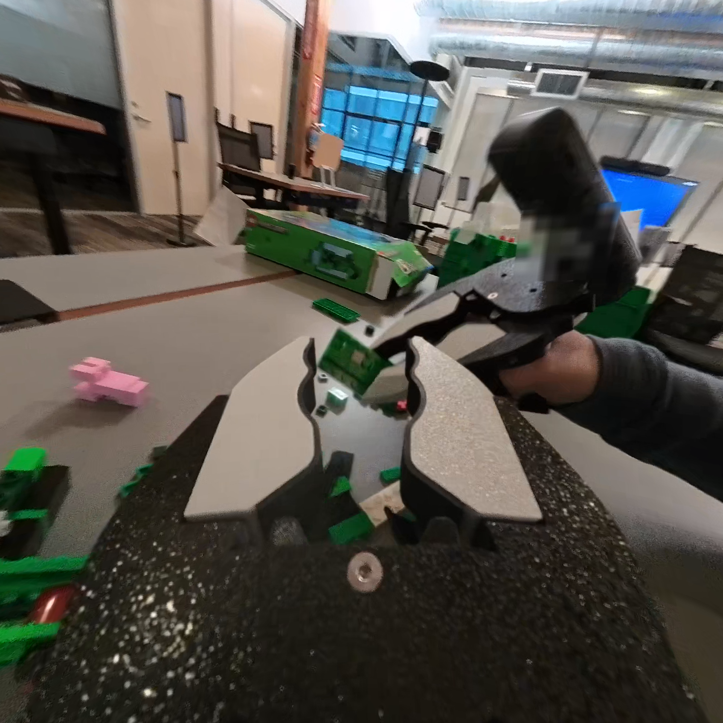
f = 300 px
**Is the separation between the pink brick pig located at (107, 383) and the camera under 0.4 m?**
Yep

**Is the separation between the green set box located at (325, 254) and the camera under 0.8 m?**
Yep

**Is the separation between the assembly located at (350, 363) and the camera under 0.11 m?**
Nope

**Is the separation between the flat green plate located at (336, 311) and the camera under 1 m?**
Yep

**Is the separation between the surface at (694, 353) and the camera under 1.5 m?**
Nope

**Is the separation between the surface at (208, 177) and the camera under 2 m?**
Nope

